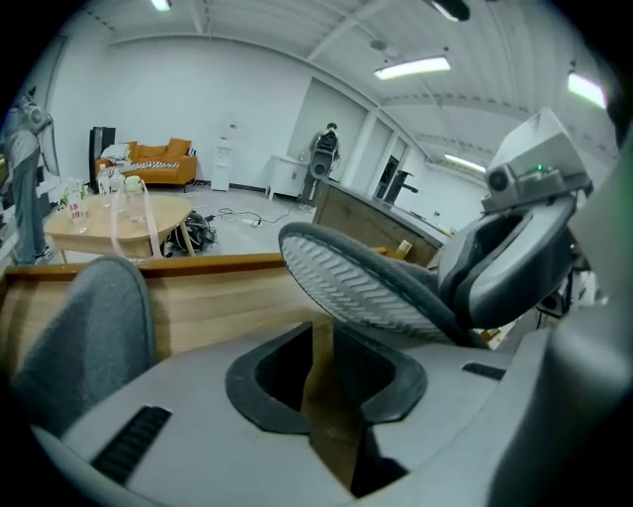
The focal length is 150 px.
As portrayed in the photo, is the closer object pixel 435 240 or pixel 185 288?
pixel 185 288

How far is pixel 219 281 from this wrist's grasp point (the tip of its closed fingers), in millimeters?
108

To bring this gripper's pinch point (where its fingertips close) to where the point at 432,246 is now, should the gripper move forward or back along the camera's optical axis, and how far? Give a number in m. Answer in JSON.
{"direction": "forward", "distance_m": 0.141}

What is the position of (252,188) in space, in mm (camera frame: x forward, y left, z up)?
(2599, 1293, 1189)

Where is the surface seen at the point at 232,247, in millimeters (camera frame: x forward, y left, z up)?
(1156, 737, 31)

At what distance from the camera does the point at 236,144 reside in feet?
6.619

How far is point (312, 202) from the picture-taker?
2783mm

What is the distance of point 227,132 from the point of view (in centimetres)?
170.9

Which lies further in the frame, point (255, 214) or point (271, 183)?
point (271, 183)

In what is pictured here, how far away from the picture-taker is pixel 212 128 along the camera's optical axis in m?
1.683

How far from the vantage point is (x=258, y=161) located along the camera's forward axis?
236.4 cm

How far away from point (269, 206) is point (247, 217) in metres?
0.599

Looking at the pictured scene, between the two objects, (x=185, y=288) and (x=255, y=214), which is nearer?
(x=185, y=288)

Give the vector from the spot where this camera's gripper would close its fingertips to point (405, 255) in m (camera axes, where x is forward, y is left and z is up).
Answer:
(0.177, -0.168, 0.042)

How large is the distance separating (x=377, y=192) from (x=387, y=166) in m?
0.802

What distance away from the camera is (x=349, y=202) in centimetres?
44.6

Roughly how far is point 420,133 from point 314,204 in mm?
3594

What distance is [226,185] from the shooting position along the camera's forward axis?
2128 mm

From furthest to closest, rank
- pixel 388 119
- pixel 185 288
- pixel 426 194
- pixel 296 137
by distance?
pixel 426 194, pixel 388 119, pixel 296 137, pixel 185 288

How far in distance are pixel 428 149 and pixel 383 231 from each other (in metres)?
5.144

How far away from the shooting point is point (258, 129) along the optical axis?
2.021m

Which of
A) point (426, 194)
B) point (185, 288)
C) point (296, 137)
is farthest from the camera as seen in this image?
point (426, 194)

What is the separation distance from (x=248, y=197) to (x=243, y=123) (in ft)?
4.246

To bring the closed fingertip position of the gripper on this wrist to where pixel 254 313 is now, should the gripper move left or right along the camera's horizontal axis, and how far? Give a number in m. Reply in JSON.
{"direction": "left", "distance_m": 0.065}

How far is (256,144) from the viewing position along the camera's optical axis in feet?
7.093

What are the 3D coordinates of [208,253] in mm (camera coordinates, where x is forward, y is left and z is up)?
(990, 860, -18)

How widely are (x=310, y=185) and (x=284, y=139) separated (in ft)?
3.280
